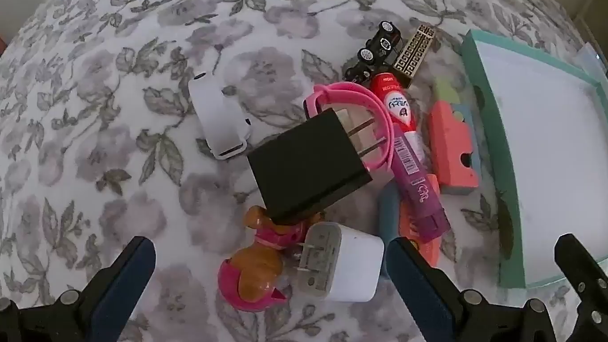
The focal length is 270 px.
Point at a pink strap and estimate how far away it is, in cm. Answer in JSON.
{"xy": [340, 92], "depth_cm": 16.4}
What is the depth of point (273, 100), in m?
0.216
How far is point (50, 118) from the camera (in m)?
0.252
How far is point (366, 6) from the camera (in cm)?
24.8
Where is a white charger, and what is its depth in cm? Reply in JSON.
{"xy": [340, 262], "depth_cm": 12.5}
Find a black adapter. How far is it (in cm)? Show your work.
Position in the image: (310, 167)
Endpoints: (260, 194), (352, 144)
Apparent size = √((352 - 260)² + (194 - 144)²) = 105 px
True size ≈ 5.0 cm
Depth = focal length × true size / apparent size = 270 × 5.0 / 105 = 12.9 cm
